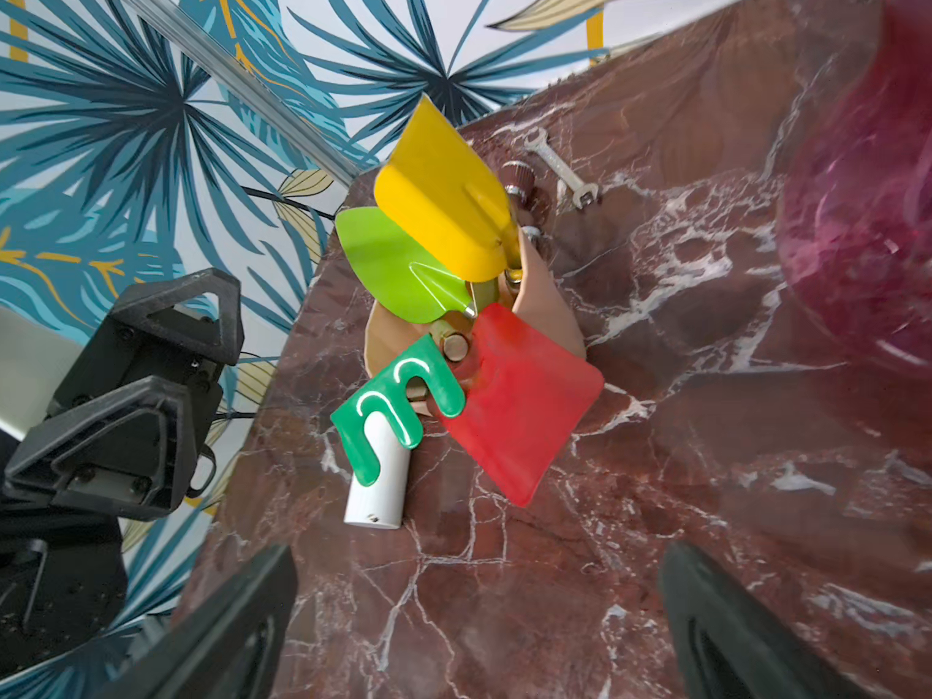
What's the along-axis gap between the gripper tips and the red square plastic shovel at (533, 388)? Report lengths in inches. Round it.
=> Estimated 4 inches.
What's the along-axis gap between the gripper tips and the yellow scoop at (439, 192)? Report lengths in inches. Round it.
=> Estimated 6 inches.
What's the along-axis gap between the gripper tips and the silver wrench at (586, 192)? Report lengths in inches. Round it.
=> Estimated 13 inches.
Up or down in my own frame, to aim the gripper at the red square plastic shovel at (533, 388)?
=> Shift down.
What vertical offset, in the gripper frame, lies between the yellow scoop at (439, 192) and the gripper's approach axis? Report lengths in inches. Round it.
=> Shift 2 inches up to line up.
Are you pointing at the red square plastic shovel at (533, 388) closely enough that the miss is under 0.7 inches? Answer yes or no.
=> No.
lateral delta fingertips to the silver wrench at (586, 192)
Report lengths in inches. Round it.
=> Around 4 inches right.
